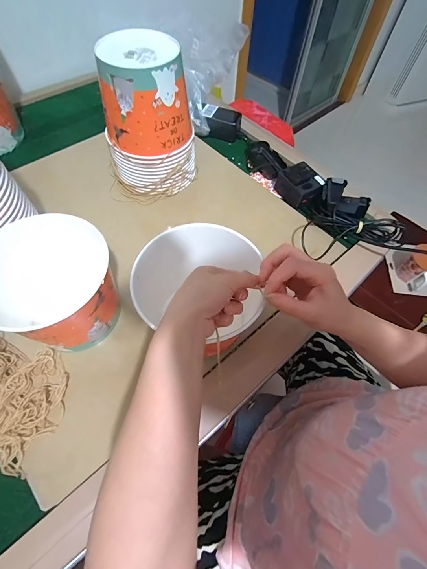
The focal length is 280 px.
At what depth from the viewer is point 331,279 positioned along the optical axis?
29.3 centimetres

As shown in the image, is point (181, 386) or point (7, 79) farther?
point (7, 79)

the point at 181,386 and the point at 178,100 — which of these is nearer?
the point at 181,386

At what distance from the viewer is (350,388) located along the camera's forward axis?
50.8 centimetres

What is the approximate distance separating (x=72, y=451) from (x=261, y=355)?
12.04 inches

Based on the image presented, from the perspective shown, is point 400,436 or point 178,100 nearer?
point 400,436

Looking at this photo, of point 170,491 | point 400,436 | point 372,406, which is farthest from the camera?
point 372,406

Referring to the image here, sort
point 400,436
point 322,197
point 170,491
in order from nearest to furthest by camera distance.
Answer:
point 170,491 < point 400,436 < point 322,197

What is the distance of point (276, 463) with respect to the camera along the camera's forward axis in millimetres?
436

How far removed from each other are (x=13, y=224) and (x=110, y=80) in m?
0.254

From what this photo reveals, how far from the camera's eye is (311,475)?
0.994 feet

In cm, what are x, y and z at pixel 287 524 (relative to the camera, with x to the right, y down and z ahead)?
(8.7, 28.2, 33.3)

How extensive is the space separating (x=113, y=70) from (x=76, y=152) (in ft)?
0.870

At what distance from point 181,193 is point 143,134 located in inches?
5.38

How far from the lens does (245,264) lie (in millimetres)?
361

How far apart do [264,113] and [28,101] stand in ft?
2.391

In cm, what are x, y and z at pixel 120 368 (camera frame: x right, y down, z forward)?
(-13.9, 12.6, 42.2)

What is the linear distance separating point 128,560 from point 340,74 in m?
2.692

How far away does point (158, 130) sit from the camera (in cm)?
47.5

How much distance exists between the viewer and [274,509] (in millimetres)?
380

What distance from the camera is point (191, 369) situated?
0.797 feet

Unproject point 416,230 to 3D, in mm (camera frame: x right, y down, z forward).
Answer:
(708, -190, 989)

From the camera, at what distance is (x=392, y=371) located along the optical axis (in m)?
0.350
